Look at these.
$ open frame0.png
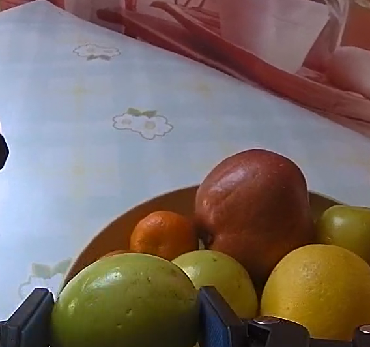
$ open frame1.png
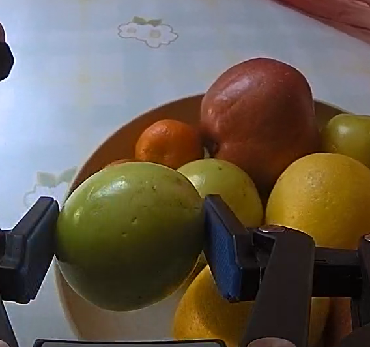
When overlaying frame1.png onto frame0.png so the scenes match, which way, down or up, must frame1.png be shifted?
down
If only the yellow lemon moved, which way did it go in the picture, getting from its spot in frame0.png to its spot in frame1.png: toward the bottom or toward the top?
toward the top
